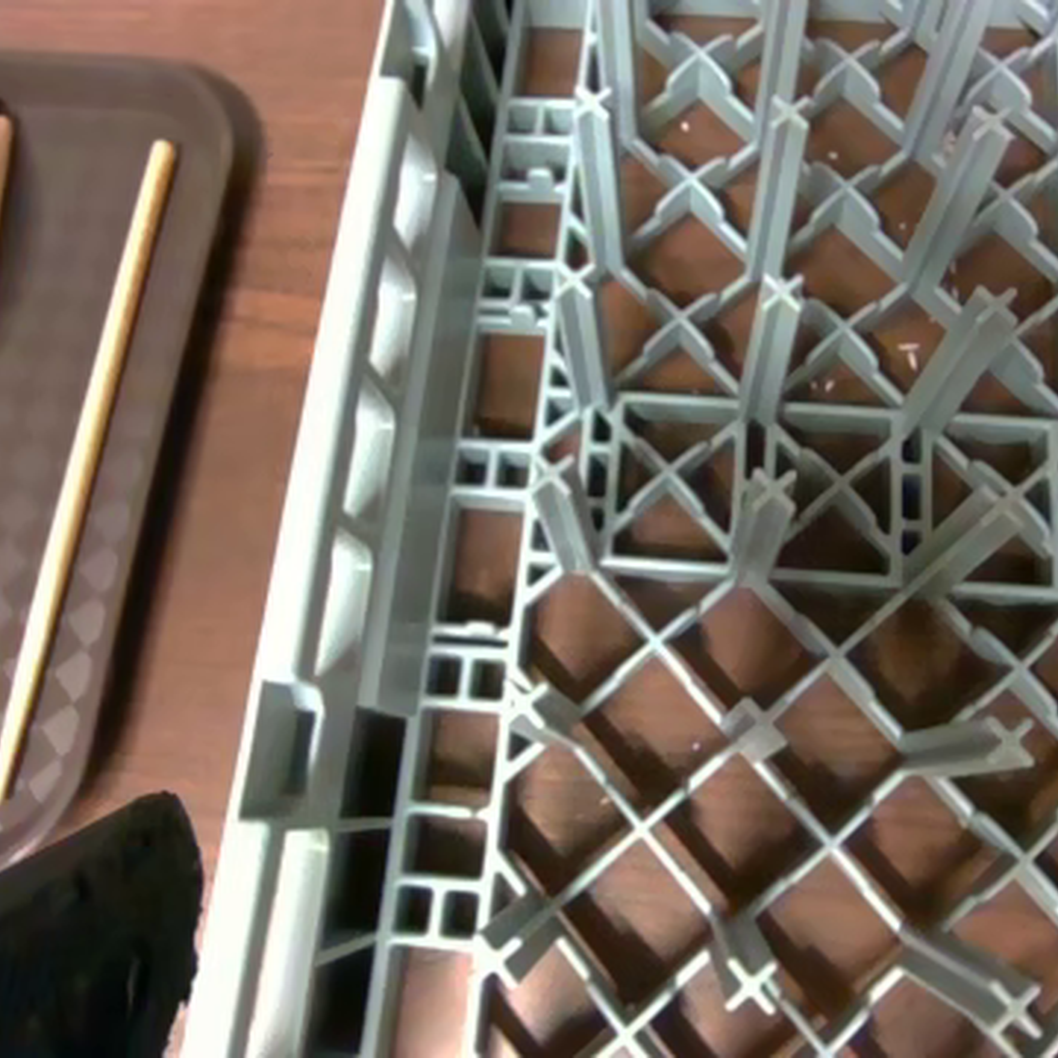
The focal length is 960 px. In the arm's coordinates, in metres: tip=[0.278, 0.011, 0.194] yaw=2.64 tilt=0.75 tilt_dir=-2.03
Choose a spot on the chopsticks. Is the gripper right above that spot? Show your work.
Chopsticks: pixel (74, 468)
Spot straight below the gripper: (661, 850)
Offset right in the image ≈ -0.199 m
Offset up in the image ≈ 0.120 m
Image right, in the arm's axes = (cos(yaw), sin(yaw)) = (cos(2.64), sin(2.64)) = (-0.877, 0.481)
Image up, in the arm's axes = (-sin(yaw), cos(yaw)) = (-0.481, -0.877)
Move = offset right × image right + offset up × image up = -0.199 × (-0.877, 0.481) + 0.120 × (-0.481, -0.877) = (0.117, -0.201) m
New position = tip + move = (0.278, 0.011) + (0.117, -0.201) = (0.395, -0.190) m
Length of the move = √(0.117² + (-0.201)²) = 0.233 m
Lined up (within 0.02 m)? 0.233 ≥ 0.02, so no
